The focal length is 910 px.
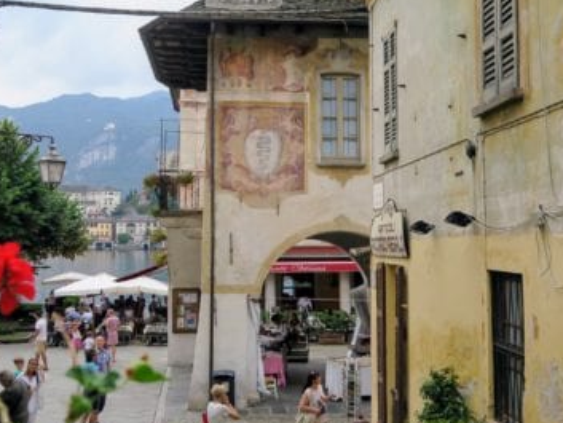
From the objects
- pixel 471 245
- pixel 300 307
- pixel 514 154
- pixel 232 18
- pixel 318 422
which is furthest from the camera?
pixel 300 307

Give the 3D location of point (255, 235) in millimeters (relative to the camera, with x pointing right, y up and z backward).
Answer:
(-561, -521, -20268)

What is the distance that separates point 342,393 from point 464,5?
40.2 feet

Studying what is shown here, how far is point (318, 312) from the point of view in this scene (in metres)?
34.3

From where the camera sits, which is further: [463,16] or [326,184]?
[326,184]

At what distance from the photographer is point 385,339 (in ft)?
47.1

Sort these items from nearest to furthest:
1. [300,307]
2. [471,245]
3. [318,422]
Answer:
[471,245] < [318,422] < [300,307]

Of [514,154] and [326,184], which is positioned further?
[326,184]

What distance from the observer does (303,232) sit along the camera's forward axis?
20349 mm

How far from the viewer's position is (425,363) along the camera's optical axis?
11.3 meters

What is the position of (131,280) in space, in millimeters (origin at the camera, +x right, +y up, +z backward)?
(-5257, -2385, -32250)

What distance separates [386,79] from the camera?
13.8 metres

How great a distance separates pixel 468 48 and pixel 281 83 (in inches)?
448

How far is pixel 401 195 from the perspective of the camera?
12.7 meters

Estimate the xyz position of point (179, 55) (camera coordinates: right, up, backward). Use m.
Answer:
(-2.52, 3.86, -22.23)

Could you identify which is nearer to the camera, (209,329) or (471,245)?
(471,245)

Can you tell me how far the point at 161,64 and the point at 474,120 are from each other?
15.3 metres

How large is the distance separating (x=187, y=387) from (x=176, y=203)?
182 inches

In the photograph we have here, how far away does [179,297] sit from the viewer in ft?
78.7

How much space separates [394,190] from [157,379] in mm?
11616

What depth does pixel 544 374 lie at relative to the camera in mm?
7227

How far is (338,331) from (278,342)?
21.4ft

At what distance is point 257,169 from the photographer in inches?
800
